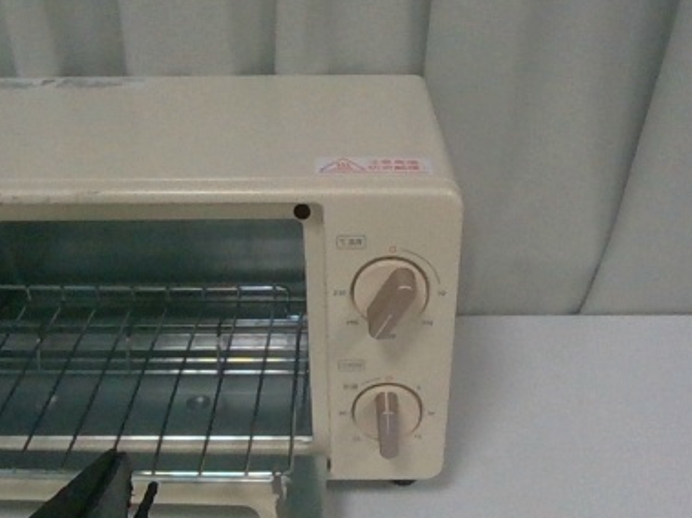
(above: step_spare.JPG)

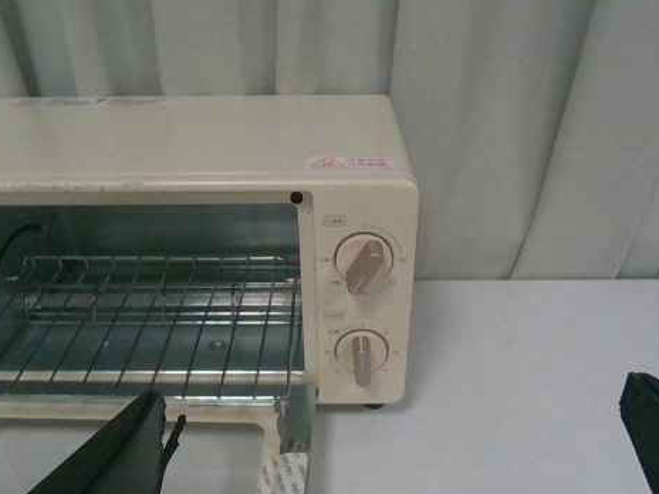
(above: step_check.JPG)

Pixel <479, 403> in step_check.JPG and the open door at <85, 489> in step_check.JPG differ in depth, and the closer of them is the open door at <85, 489> in step_check.JPG.
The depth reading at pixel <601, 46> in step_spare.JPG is 49 cm.
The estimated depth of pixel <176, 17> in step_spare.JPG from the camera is 48 cm.
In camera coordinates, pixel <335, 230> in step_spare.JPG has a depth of 33 cm.
